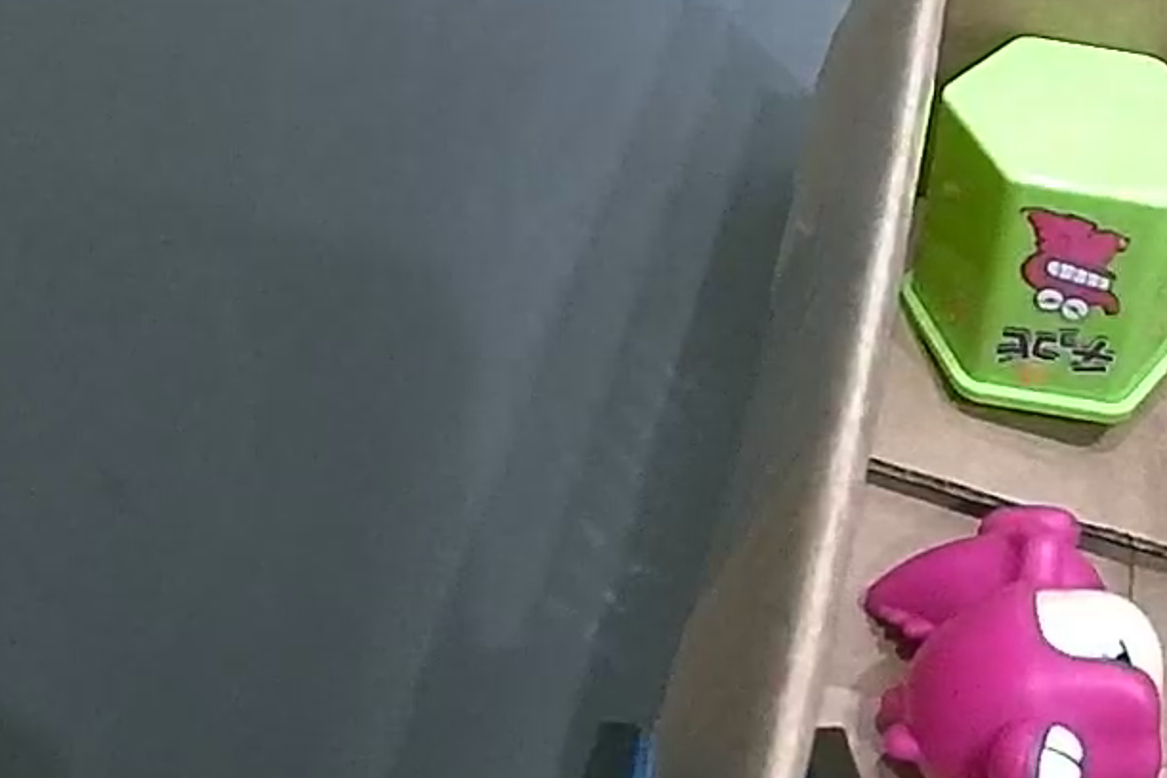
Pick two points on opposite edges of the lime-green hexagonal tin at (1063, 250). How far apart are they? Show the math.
Physical size ~ 6.7 cm
Edges: (1036, 412), (1098, 48)
Size in the image = sqrt((1098 - 1036)**2 + (412 - 48)**2) = 369 px
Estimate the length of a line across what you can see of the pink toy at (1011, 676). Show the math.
Physical size ~ 4.2 cm
Edges: (888, 690), (1159, 661)
Size in the image = sqrt((1159 - 888)**2 + (690 - 661)**2) = 273 px
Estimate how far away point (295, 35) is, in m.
0.15
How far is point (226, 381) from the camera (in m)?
0.15
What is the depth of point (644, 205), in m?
0.27
